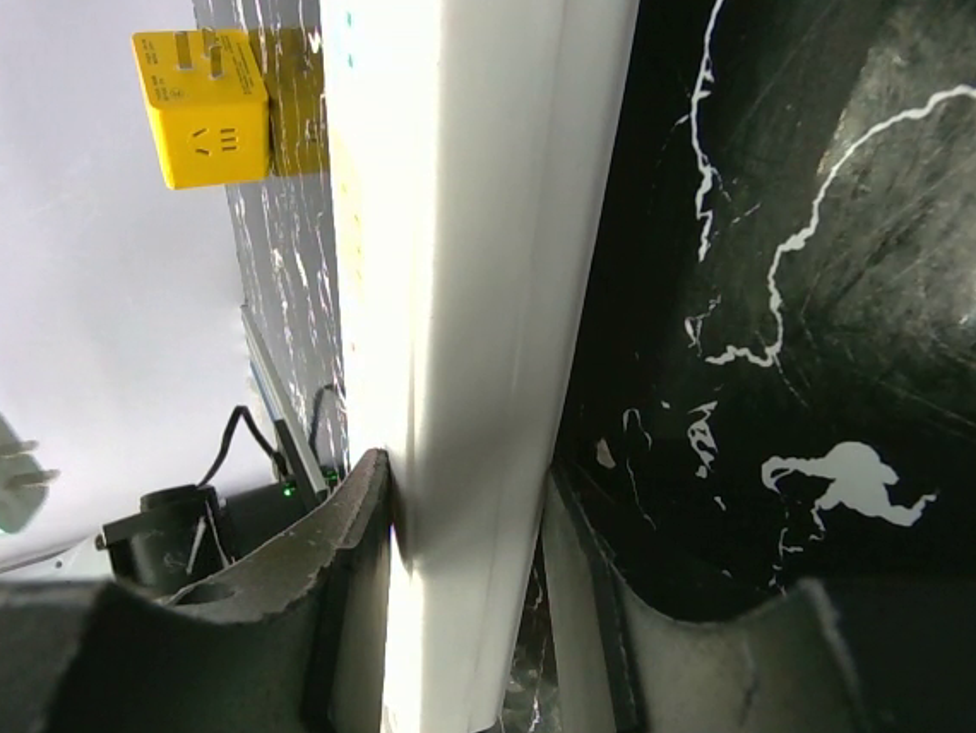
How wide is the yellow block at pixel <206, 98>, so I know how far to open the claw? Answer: 0.059 meters
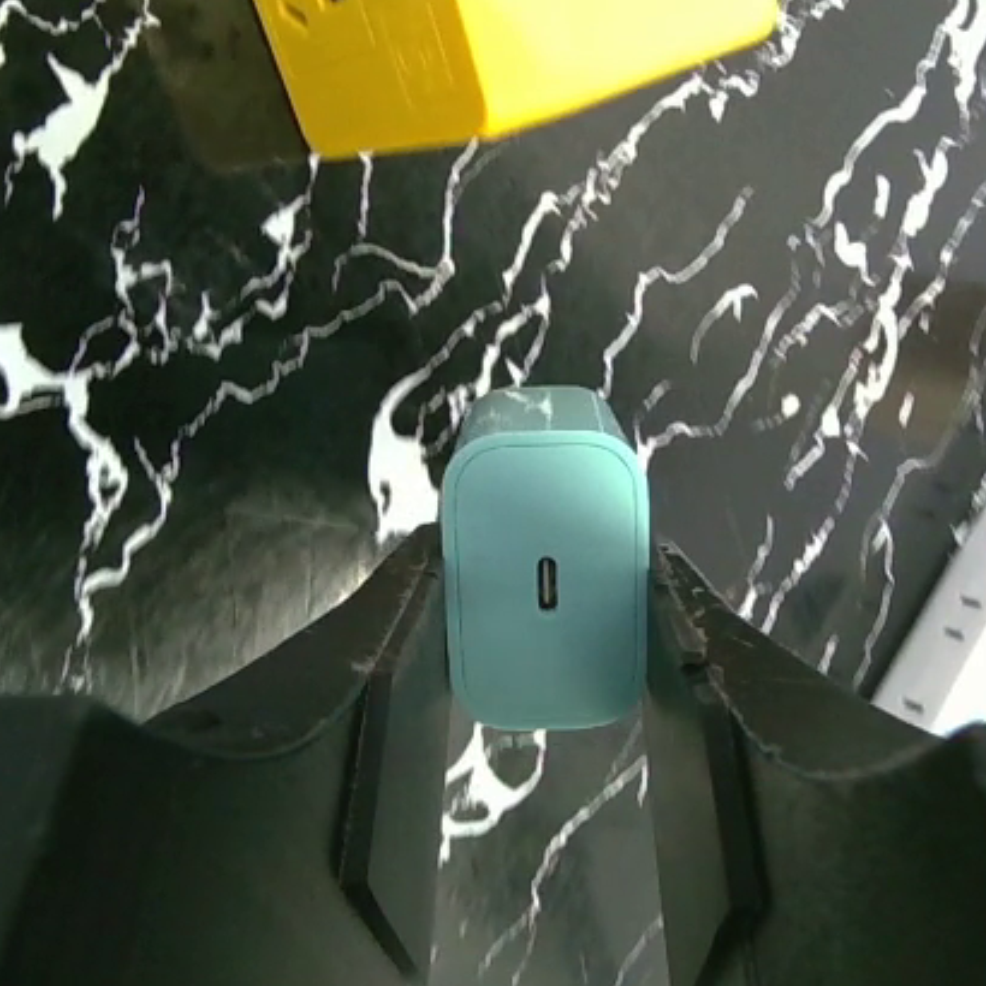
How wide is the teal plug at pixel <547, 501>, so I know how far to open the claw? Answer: 0.028 meters
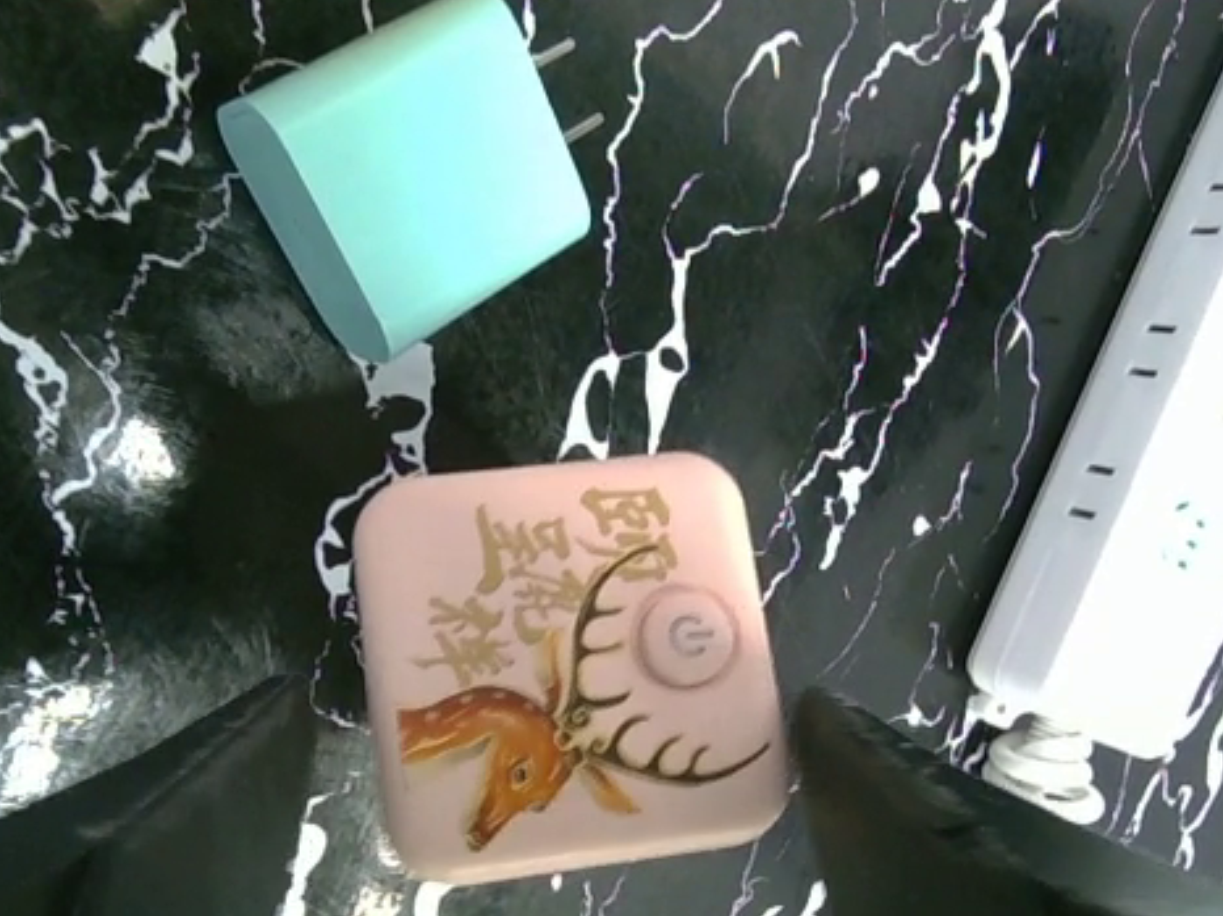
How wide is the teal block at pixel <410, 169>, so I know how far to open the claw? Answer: 0.047 meters
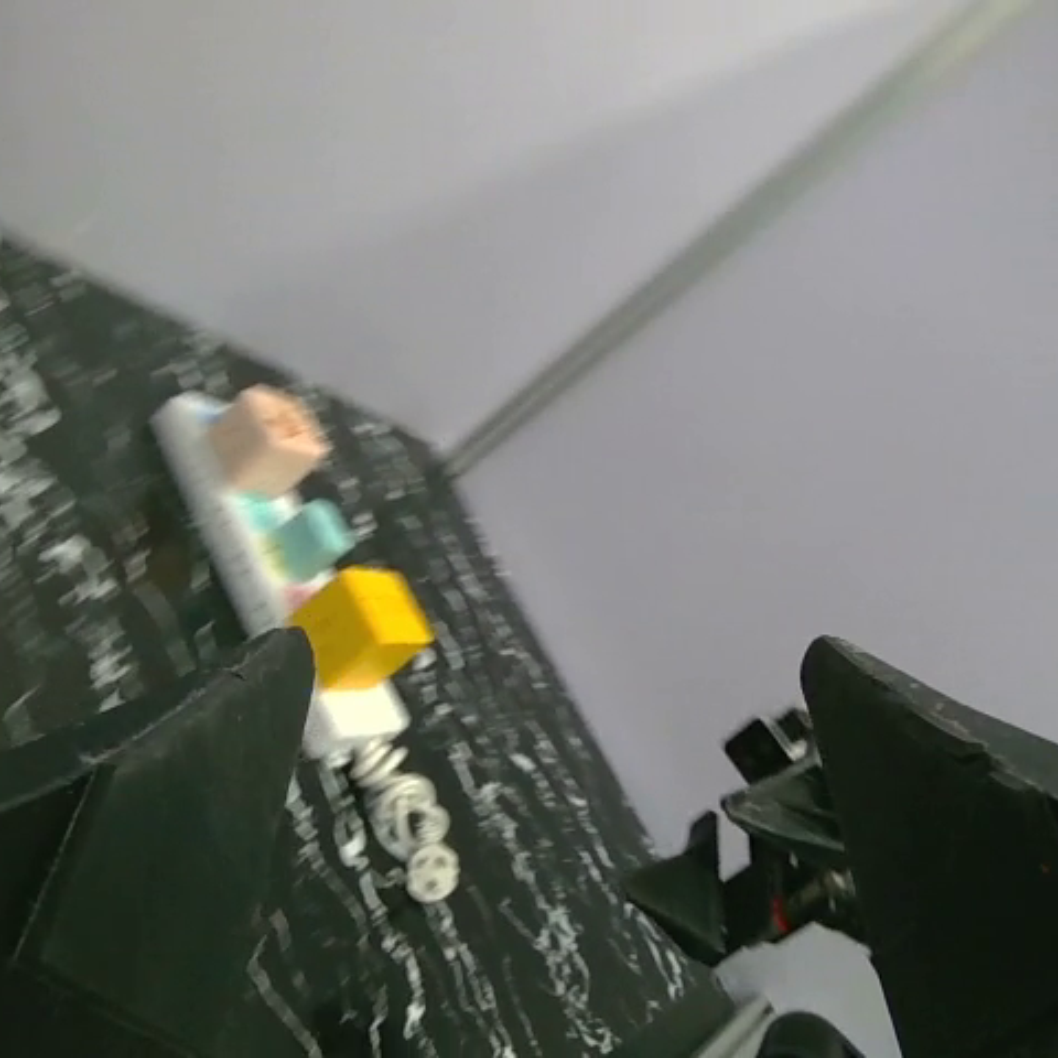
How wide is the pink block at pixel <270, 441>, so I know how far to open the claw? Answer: 0.078 meters
